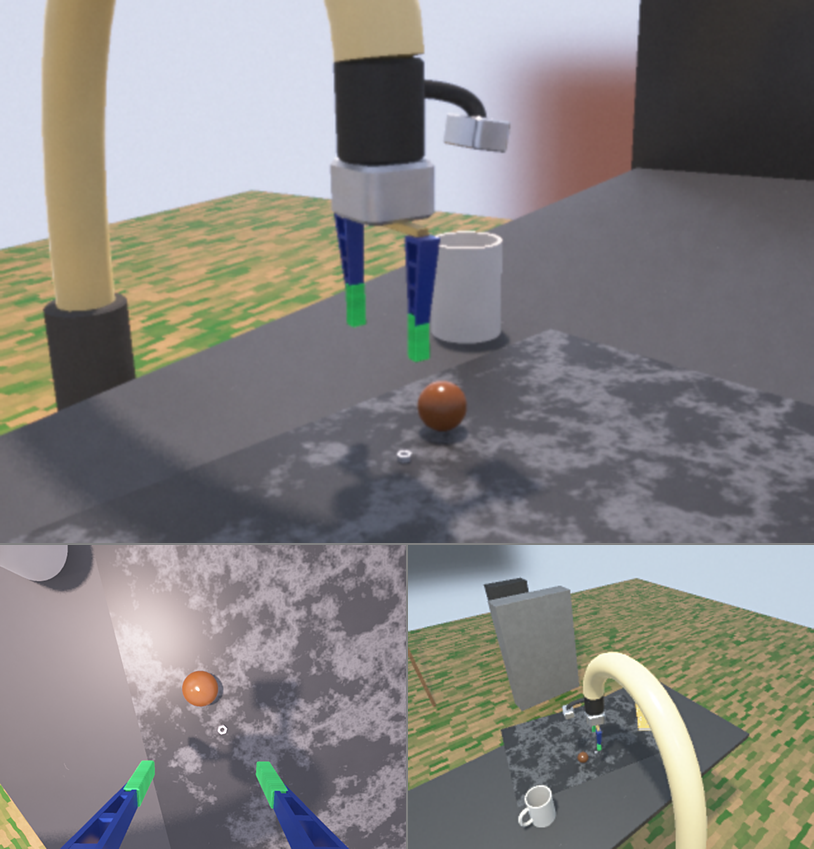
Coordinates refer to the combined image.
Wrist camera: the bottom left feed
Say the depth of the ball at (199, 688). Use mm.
~184 millimetres
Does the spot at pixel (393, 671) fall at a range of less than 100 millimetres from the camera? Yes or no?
No
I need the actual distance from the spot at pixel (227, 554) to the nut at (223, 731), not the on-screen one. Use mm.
~199 millimetres
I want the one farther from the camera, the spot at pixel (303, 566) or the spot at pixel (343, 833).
The spot at pixel (343, 833)
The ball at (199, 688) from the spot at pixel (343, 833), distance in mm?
~291 millimetres
